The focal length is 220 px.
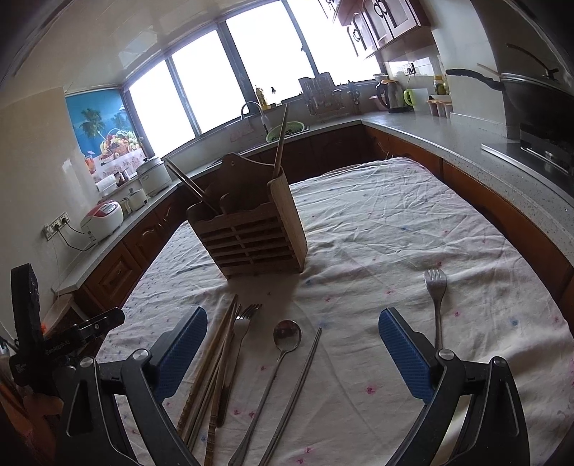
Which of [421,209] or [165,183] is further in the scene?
[165,183]

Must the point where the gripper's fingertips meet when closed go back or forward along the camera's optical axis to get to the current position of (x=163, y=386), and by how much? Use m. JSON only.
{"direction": "back", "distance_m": 0.068}

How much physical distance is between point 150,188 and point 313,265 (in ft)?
5.920

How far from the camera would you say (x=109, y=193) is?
1352mm

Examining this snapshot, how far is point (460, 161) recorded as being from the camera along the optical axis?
1.182ft

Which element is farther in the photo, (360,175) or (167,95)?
(167,95)

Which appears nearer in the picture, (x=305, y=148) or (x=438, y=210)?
(x=438, y=210)

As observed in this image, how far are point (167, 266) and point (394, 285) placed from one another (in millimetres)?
505

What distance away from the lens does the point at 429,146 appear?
48.4 centimetres

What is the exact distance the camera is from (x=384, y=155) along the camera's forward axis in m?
1.002

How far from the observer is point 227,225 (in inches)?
11.76

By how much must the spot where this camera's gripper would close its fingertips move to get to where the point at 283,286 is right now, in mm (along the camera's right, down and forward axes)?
(-12, 21, 181)

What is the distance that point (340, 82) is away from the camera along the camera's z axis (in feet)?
5.238

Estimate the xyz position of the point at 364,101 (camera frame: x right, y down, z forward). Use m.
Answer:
(0.586, -1.161, 1.428)

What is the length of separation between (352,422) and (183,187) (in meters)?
1.771

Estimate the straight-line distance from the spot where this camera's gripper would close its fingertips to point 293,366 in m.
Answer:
0.117

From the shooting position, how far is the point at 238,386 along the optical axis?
201 mm

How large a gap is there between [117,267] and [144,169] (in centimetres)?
99.9

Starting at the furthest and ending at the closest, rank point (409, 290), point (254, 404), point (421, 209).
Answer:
point (421, 209) → point (409, 290) → point (254, 404)

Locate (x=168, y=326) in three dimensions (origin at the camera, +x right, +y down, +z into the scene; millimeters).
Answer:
(-206, 134, 312)

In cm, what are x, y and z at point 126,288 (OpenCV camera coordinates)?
(-89.8, 23.0, 94.4)

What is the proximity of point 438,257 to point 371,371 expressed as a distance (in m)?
0.173

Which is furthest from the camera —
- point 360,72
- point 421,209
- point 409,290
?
point 360,72

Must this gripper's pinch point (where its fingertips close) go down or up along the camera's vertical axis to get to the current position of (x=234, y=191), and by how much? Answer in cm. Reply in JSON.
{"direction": "up", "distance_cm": 11.4}

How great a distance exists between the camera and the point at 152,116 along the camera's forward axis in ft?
5.960

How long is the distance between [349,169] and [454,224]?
1.233ft

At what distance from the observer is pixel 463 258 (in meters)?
0.226
